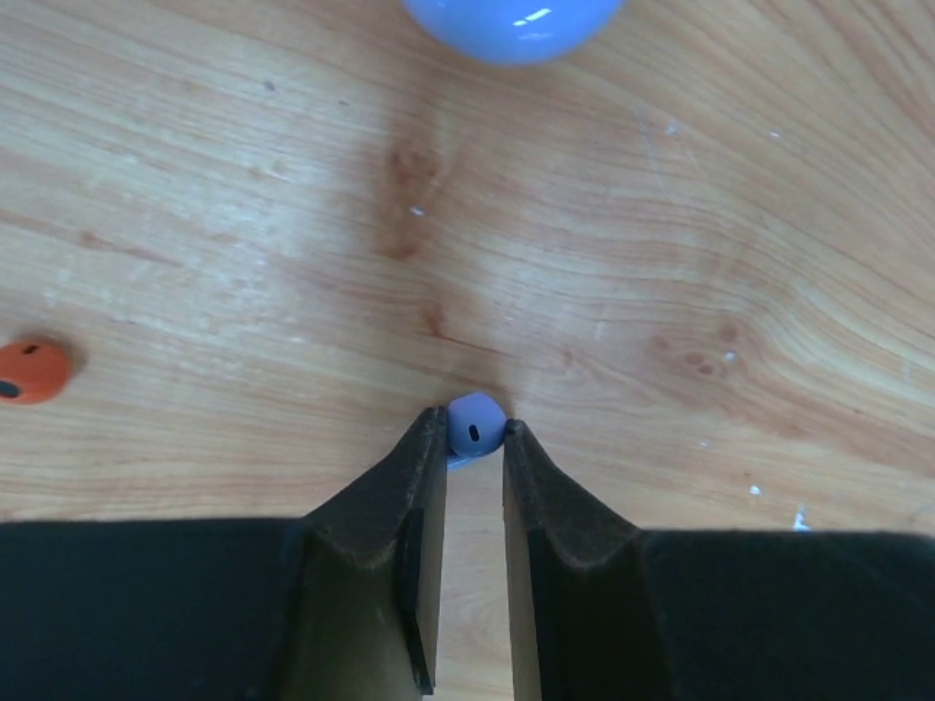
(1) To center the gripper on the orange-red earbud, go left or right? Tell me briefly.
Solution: Left, I think.
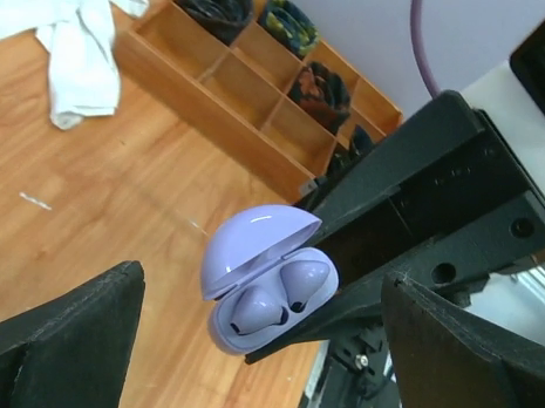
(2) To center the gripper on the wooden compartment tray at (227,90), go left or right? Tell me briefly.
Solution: Left, I think.
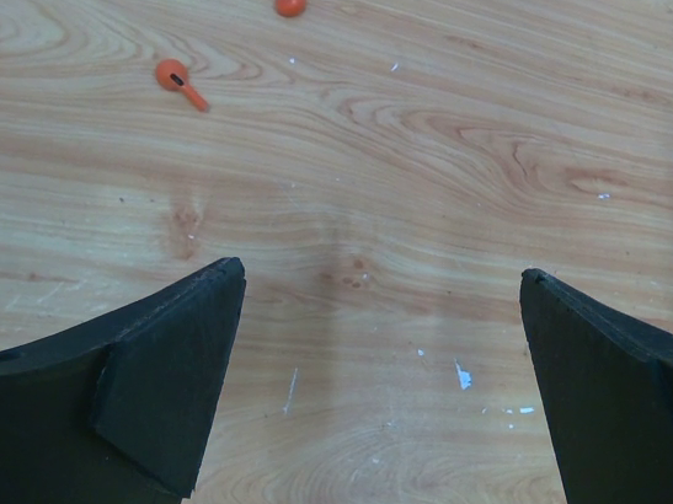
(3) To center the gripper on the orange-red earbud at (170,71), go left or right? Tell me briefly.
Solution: Left, I think.
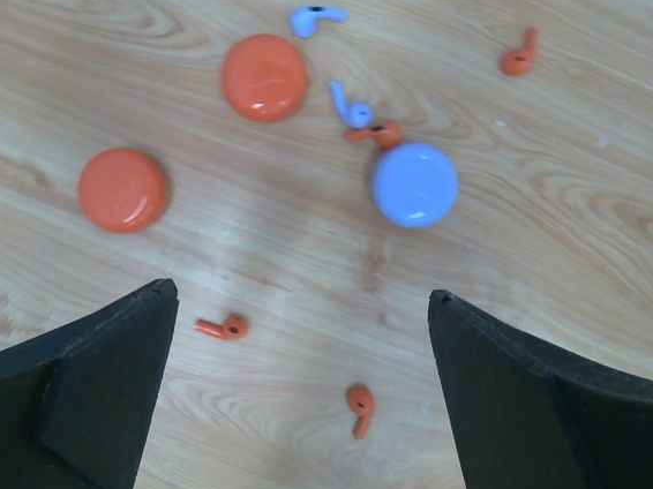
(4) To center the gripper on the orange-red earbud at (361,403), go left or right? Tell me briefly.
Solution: Right, I think.
